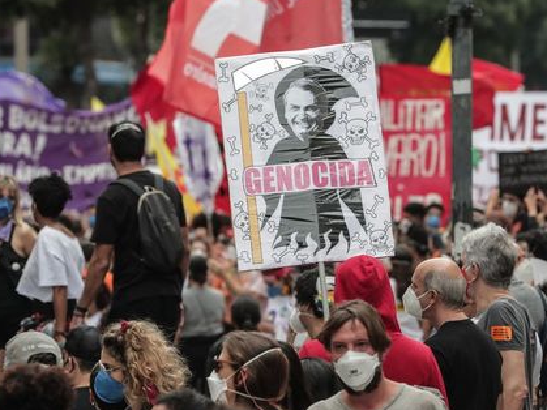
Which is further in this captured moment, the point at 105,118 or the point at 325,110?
the point at 105,118

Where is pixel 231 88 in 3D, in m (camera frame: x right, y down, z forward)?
(-0.19, -0.52, 14.41)

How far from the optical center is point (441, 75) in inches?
1423

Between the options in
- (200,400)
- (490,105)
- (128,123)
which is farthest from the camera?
(490,105)

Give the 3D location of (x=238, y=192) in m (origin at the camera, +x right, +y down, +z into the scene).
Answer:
(-0.15, -0.05, 14.13)

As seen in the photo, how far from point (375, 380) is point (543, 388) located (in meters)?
4.90

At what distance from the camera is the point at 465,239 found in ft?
48.2

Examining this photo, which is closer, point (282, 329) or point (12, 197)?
point (12, 197)

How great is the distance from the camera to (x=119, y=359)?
12.1 m

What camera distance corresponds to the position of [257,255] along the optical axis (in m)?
14.2

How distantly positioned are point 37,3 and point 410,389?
6073 centimetres

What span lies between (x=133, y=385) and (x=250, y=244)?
2299mm

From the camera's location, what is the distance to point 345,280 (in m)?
12.4

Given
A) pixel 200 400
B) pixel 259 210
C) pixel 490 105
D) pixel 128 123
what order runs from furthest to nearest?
pixel 490 105 > pixel 128 123 > pixel 259 210 > pixel 200 400

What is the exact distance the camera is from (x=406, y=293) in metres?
13.2

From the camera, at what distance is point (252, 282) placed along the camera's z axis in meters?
27.2

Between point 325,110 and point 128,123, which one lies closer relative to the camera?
point 325,110

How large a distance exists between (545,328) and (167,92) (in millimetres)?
7380

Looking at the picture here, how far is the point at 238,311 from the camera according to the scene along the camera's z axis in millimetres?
22291

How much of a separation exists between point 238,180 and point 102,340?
1933 millimetres

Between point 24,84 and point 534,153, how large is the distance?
38499 millimetres

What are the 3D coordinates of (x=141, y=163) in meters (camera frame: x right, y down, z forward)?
(-0.71, -0.22, 17.47)

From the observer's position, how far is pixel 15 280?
18.1m
